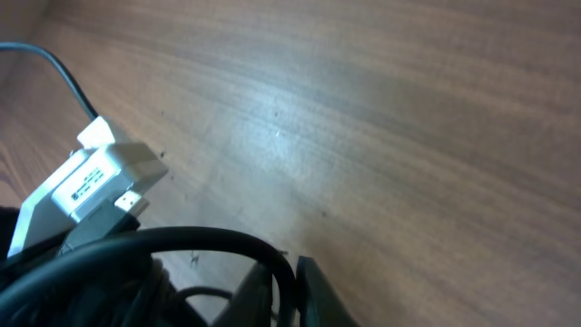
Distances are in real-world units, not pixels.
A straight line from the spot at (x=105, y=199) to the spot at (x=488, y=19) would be thirty-three centimetres long.
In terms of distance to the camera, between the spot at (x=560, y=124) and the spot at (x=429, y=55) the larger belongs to the spot at (x=429, y=55).
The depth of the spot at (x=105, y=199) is fourteen centimetres.
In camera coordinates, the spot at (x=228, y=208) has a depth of thirty-three centimetres.
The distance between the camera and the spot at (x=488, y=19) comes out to twenty-seven centimetres.
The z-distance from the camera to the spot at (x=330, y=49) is thirty-three centimetres.
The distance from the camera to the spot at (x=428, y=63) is twenty-eight centimetres.
